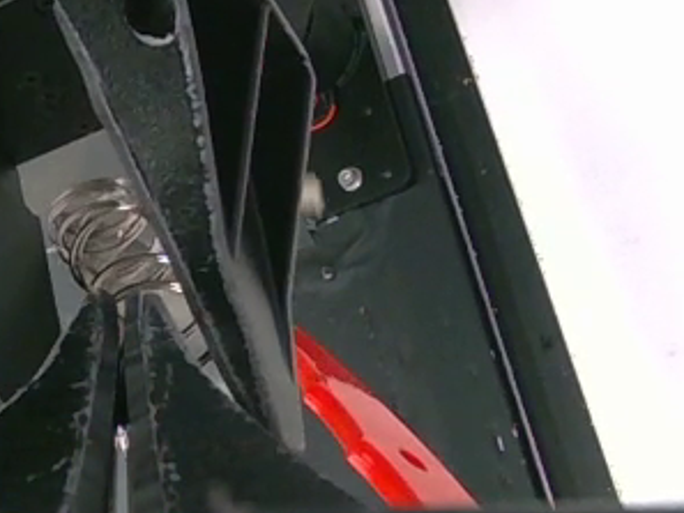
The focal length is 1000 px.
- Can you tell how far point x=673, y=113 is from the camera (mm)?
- 517 millimeters
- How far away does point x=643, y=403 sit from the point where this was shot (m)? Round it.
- 0.51 meters
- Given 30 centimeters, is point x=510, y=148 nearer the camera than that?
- No
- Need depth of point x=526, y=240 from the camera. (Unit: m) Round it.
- 0.54 meters
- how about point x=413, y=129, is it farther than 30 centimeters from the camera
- Yes
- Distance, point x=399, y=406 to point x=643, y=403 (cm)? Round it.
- 12 centimeters
